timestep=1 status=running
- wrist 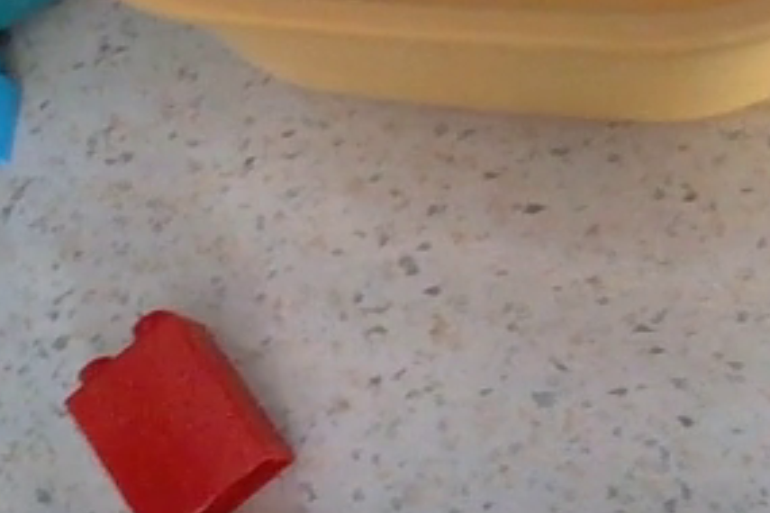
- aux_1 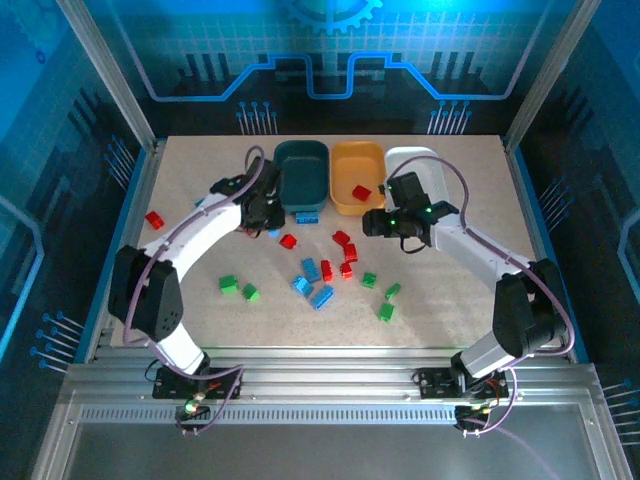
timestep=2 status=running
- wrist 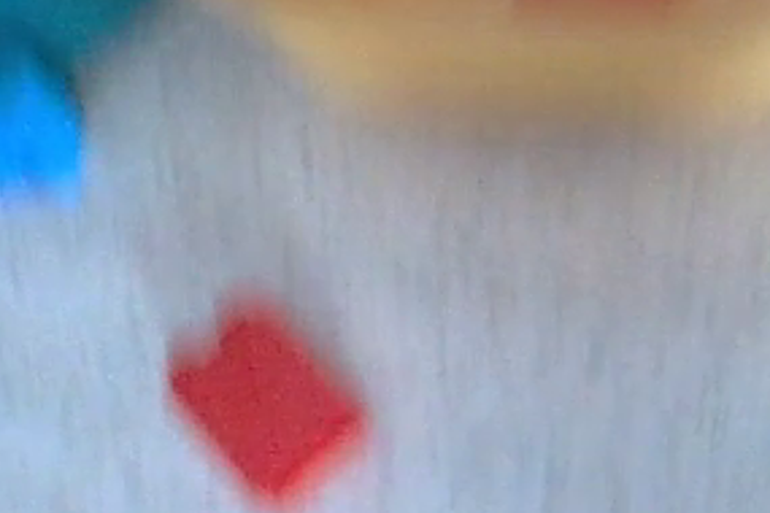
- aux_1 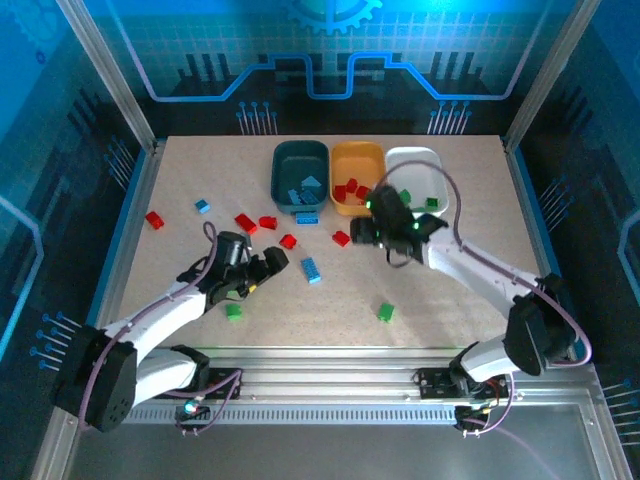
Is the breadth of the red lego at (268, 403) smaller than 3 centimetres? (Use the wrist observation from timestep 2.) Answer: No.
